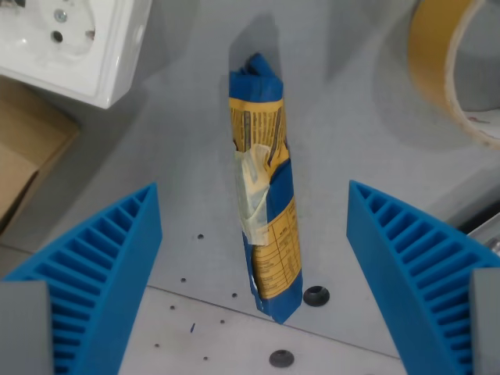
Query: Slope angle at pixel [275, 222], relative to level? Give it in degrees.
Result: 45
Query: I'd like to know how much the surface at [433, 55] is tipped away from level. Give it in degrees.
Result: 89
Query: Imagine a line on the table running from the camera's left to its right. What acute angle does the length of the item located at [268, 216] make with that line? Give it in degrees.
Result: 84
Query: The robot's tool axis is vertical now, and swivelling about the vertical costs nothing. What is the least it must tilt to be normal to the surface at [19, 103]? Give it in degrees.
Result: 88
